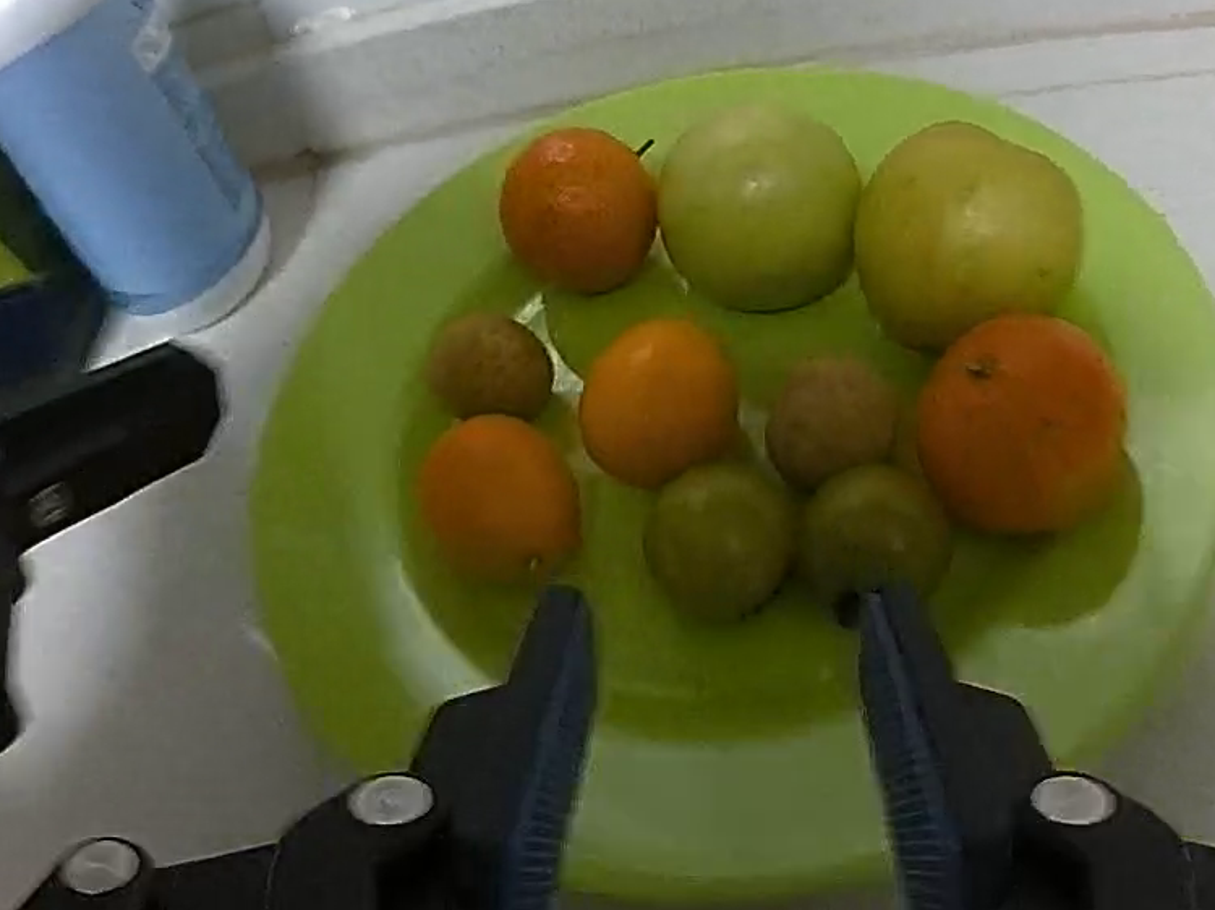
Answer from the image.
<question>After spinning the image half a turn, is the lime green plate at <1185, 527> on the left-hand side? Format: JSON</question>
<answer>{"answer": "yes"}</answer>
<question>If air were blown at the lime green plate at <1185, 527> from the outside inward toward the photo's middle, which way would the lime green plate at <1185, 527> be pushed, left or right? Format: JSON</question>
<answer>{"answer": "left"}</answer>
